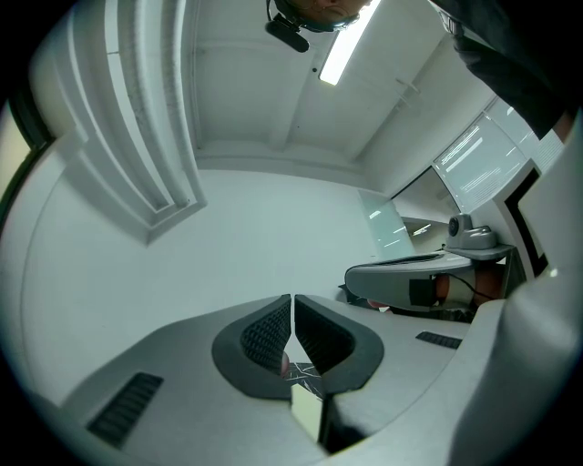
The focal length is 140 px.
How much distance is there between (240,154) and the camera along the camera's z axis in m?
1.888

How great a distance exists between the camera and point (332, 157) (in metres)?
2.583

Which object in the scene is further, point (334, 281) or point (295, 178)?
point (295, 178)

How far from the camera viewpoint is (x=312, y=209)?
164.7 cm

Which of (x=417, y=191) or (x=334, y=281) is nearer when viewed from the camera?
(x=334, y=281)

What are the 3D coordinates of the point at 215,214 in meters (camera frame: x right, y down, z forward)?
(-0.768, -0.167, 1.256)

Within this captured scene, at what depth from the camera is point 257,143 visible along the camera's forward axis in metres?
2.122

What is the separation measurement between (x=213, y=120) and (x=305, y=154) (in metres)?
1.662

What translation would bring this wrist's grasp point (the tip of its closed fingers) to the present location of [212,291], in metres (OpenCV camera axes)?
(-0.644, 0.432, 0.841)

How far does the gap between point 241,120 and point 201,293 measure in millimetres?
2389

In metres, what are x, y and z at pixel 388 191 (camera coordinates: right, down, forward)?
(1.853, -0.765, 2.280)

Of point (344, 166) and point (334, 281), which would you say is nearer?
point (334, 281)

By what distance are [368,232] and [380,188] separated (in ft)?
4.281

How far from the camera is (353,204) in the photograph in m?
1.955

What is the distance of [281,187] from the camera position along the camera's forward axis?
165.5 cm

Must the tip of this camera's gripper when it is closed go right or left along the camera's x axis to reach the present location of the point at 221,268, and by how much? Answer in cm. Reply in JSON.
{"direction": "left", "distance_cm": 60.3}

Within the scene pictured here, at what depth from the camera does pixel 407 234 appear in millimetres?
2137

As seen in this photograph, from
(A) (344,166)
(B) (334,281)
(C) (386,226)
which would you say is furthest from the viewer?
(A) (344,166)

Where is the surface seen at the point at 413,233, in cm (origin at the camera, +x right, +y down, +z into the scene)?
(350.5, 7.0, 323.2)

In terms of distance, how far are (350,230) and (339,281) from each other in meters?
0.692

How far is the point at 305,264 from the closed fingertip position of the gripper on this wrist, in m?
1.231

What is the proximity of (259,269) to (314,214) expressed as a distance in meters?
0.910

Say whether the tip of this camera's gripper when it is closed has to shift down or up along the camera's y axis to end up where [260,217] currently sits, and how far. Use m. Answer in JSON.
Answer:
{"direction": "up", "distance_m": 0.198}

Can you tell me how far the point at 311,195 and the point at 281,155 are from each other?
1.001 m

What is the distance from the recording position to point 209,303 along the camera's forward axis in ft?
2.949

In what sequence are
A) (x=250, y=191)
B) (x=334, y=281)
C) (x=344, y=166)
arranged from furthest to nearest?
(x=344, y=166) > (x=250, y=191) > (x=334, y=281)

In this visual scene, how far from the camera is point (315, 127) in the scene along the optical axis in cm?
215.4
